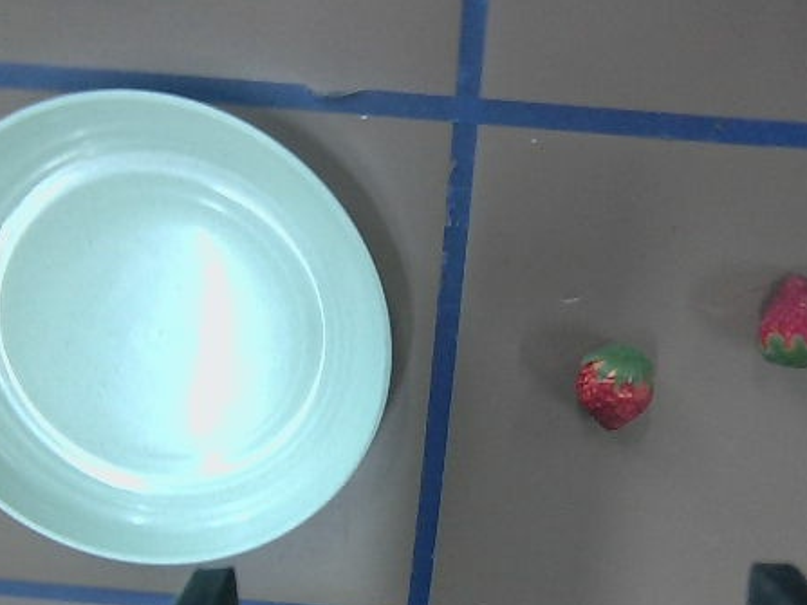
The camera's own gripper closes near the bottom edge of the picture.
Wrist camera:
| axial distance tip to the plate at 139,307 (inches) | 7.9 |
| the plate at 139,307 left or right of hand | left |
